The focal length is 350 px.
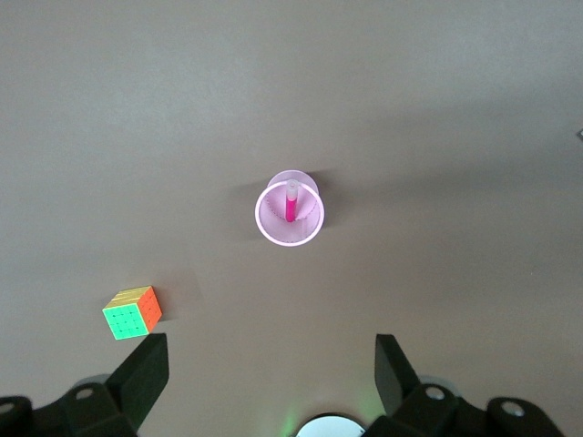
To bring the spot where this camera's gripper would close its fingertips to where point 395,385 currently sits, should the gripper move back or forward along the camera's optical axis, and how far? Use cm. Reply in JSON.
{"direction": "back", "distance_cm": 4.5}

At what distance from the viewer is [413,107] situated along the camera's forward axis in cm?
50.8

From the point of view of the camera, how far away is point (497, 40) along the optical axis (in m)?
0.477

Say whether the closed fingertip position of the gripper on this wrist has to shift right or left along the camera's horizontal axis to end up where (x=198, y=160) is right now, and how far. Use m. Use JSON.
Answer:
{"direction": "left", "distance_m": 0.137}

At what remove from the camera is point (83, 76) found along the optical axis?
0.508 meters

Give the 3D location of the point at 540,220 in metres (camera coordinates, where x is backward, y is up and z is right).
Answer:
(-0.555, 0.003, 0.391)

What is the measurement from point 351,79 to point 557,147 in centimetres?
32.3

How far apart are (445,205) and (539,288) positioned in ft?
0.749

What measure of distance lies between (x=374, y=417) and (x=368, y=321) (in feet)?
0.728

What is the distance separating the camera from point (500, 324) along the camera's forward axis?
61.6cm

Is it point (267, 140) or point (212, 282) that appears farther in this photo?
point (212, 282)

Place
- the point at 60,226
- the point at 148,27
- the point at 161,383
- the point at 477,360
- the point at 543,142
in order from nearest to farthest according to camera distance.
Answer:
the point at 161,383 < the point at 148,27 < the point at 543,142 < the point at 60,226 < the point at 477,360

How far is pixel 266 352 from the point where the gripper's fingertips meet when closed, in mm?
519

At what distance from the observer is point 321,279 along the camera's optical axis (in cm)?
59.9

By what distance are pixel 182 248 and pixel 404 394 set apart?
526 mm

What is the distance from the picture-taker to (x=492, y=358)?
25.13 inches

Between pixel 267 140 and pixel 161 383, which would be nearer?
pixel 161 383

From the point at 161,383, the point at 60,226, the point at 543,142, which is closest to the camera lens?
the point at 161,383

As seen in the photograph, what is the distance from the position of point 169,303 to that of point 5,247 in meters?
0.290

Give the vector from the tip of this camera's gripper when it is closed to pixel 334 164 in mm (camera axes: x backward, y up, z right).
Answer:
(-373, 151, 72)

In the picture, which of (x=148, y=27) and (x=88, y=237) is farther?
(x=88, y=237)

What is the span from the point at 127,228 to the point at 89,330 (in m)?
0.227

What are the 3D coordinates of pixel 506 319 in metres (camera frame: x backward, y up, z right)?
(-0.612, -0.169, 0.371)

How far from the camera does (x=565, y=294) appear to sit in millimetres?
594

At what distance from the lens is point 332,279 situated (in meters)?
0.599

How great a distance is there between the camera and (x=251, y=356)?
0.654 metres

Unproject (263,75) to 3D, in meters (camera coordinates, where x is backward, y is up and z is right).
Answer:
(-0.500, 0.209, -0.043)
